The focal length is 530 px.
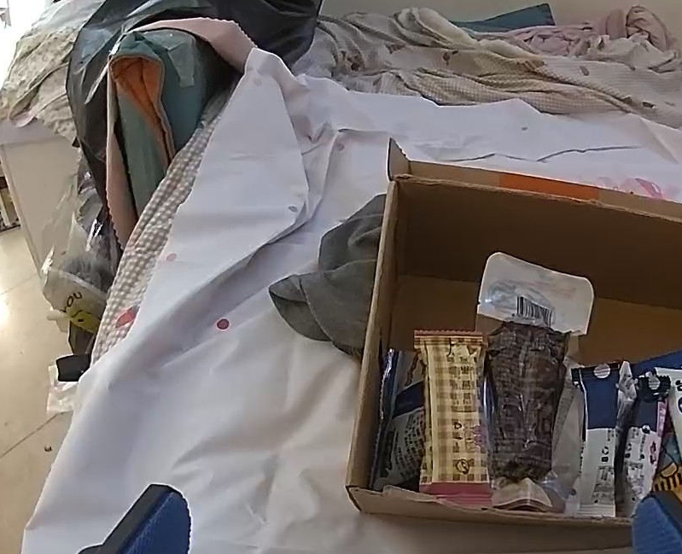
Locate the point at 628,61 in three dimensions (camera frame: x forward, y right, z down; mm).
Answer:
(989, 622, -509)

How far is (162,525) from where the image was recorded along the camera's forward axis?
3.74 inches

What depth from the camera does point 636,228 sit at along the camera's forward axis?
29.8cm

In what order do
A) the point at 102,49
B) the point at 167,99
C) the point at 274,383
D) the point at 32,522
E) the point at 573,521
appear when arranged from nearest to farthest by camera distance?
the point at 573,521 → the point at 32,522 → the point at 274,383 → the point at 167,99 → the point at 102,49

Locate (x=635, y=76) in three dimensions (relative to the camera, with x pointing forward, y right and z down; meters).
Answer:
(0.956, 0.616, -0.459)

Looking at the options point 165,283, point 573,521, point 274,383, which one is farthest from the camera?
point 165,283

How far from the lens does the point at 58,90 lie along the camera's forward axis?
71.6 centimetres

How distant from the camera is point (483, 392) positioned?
0.892 feet

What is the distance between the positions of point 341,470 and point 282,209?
30.1 cm

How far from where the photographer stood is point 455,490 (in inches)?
9.48

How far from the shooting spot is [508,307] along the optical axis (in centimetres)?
30.4

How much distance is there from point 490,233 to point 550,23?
1615mm

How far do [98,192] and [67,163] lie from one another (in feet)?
0.468

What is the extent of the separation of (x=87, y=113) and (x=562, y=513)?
681mm

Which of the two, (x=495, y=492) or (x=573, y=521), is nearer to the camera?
(x=573, y=521)

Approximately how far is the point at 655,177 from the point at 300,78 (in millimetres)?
516

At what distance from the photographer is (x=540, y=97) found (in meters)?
0.894

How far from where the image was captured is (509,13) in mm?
1584

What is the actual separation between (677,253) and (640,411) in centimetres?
11.7

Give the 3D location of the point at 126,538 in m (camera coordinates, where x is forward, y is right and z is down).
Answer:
(0.084, -0.042, 0.047)

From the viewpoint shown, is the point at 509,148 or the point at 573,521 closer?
the point at 573,521

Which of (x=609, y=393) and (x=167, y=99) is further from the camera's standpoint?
(x=167, y=99)

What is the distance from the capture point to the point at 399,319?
0.376 metres
